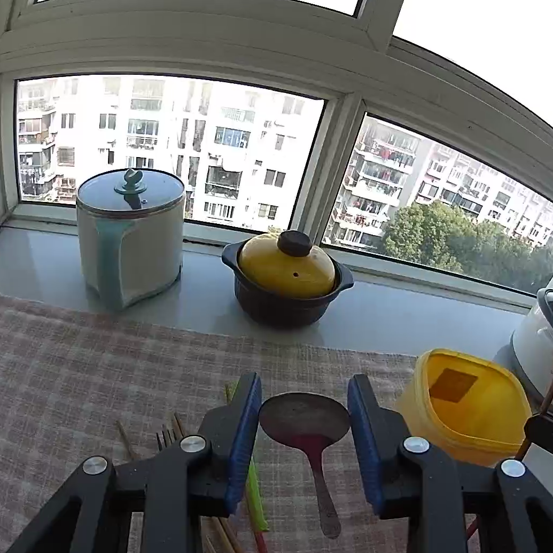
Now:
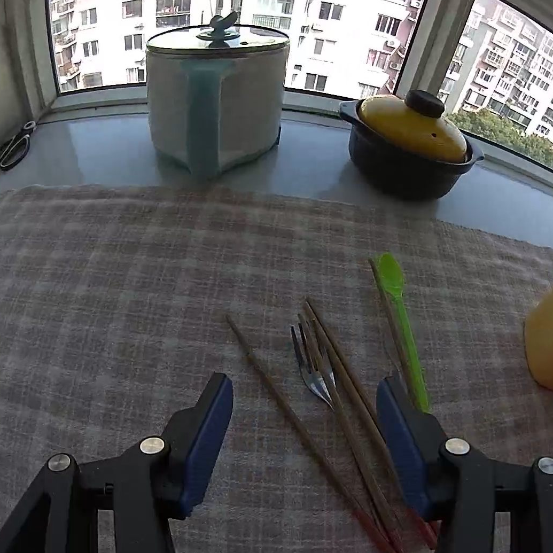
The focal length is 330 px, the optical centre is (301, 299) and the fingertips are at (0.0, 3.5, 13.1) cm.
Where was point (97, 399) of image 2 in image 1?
[30, 465]
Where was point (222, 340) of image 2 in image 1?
[113, 437]
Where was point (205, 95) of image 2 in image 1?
[109, 249]
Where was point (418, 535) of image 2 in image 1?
out of view
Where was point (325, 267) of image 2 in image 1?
[193, 389]
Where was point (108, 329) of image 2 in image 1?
[39, 419]
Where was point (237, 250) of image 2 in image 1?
[131, 373]
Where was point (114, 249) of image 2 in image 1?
[48, 360]
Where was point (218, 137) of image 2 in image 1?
[120, 281]
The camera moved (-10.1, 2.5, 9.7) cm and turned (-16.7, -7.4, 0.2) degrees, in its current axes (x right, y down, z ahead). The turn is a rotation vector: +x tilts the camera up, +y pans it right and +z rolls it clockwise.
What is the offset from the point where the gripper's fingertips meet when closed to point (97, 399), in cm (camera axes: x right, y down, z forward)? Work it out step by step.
Same point in image 1: (30, 465)
Lens distortion: too large to triangulate
Depth: about 20.1 cm
Right of the camera: about -15.1 cm
Down from the camera: about 7.4 cm
Offset = (right, down, depth) - fingertips = (-15.1, 7.4, 20.1) - (0.0, 3.5, 13.1) = (-15.1, 3.9, 7.0) cm
Would closing now pinch that exact spot? no
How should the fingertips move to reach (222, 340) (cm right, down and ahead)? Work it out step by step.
Same point in image 1: (113, 437)
Lens distortion: too large to triangulate
Depth: about 24.6 cm
Right of the camera: about -6.1 cm
Down from the camera: about 3.2 cm
Offset = (right, down, depth) - fingertips = (-6.1, 3.2, 24.6) - (0.0, 3.5, 13.1) = (-6.1, -0.3, 11.5) cm
Would closing now pinch that exact spot? no
